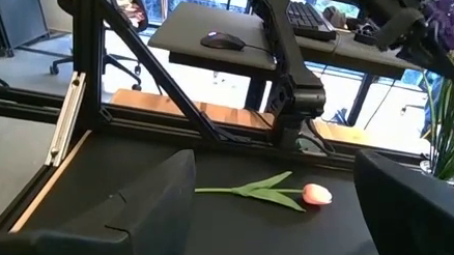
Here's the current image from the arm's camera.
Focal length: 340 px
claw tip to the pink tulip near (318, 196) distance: 45 cm
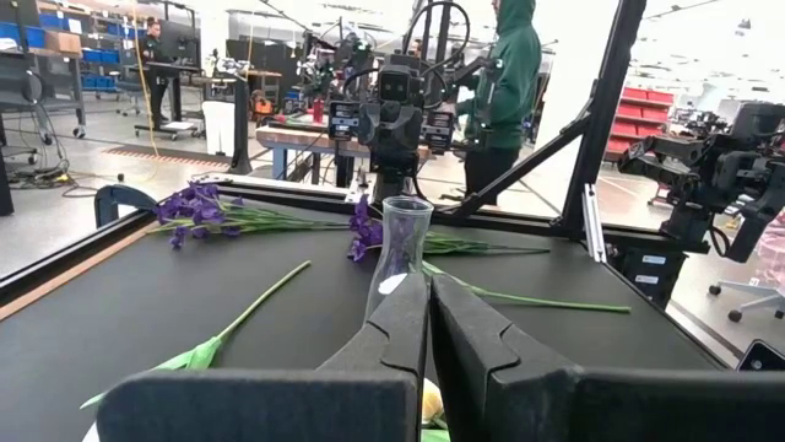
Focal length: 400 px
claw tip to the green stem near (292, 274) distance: 43 cm
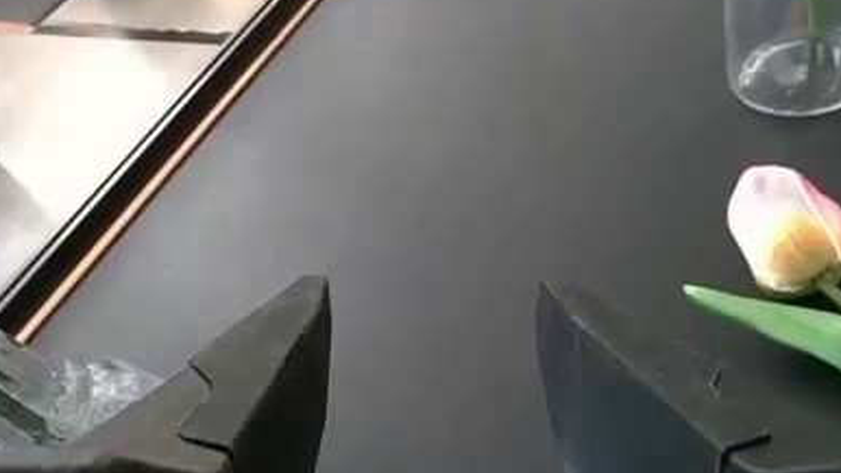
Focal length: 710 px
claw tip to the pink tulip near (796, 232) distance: 17 cm
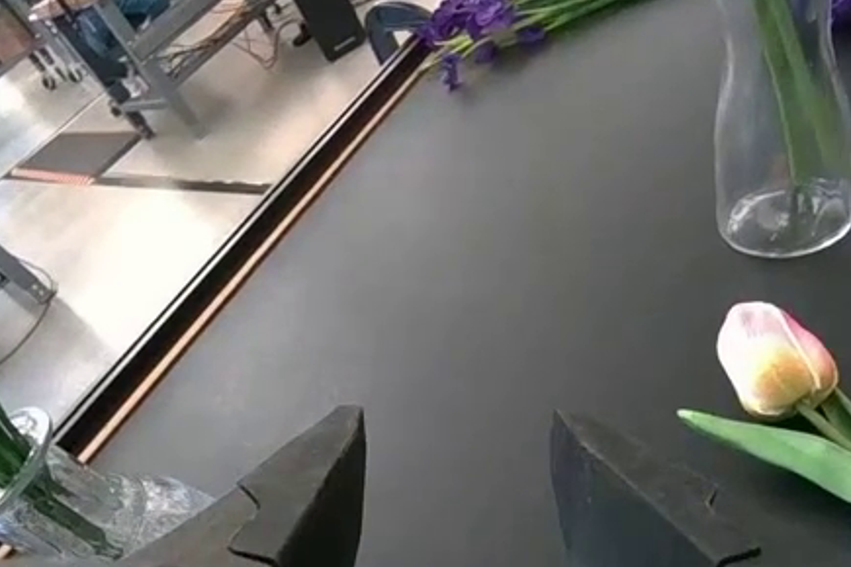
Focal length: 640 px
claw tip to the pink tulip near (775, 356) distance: 17 cm
